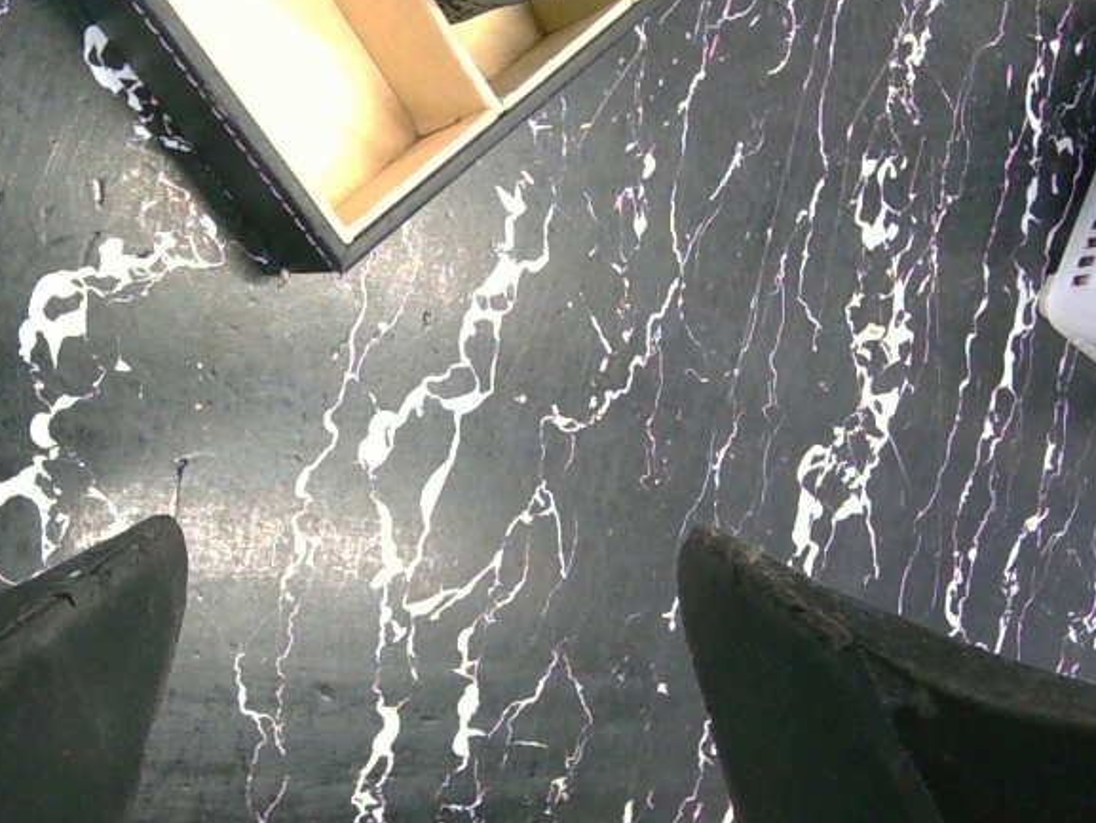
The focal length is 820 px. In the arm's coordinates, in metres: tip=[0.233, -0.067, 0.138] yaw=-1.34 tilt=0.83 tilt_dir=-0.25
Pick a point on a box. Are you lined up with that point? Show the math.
Box: pixel (337, 97)
Spot straight below the gripper: (253, 434)
Error right in the image ≈ 0.027 m
Error up in the image ≈ 0.103 m
Image right, in the arm's axes = (cos(yaw), sin(yaw)) = (cos(-1.34), sin(-1.34)) = (0.229, -0.973)
Image up, in the arm's axes = (-sin(yaw), cos(yaw)) = (0.973, 0.229)
Move = error right × image right + error up × image up = 0.027 × (0.229, -0.973) + 0.103 × (0.973, 0.229) = (0.106, -0.003) m
Goal = tip + move = (0.233, -0.067) + (0.106, -0.003) = (0.339, -0.070) m
Distance to move = √(0.106² + (-0.003)²) = 0.106 m
Lined up (within 0.02 m)? 0.106 ≥ 0.02, so no
